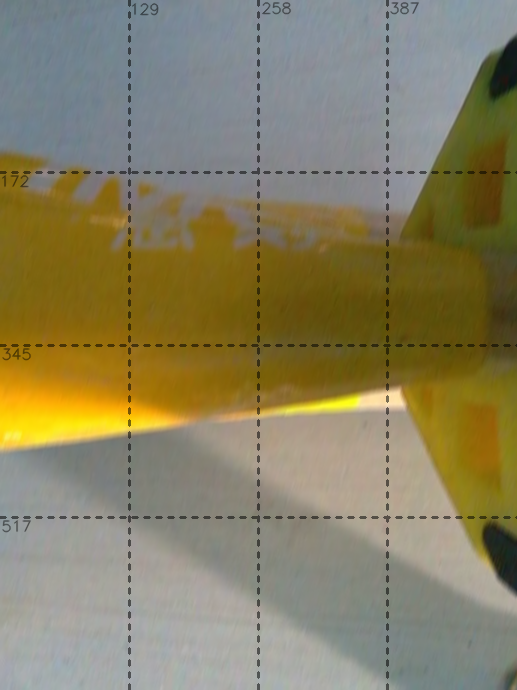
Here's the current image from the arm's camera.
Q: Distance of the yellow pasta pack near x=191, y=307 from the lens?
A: 52 millimetres.
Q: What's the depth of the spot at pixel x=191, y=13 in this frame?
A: That's 171 millimetres.
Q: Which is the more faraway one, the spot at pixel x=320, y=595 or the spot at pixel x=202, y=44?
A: The spot at pixel x=202, y=44 is further.
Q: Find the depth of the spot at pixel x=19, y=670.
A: Approximately 139 millimetres.
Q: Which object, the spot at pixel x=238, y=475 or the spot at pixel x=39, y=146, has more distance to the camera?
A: The spot at pixel x=39, y=146 is farther.
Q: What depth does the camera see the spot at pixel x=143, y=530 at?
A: Looks like 140 millimetres.
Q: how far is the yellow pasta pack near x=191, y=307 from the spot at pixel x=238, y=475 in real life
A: It comes to 95 millimetres.
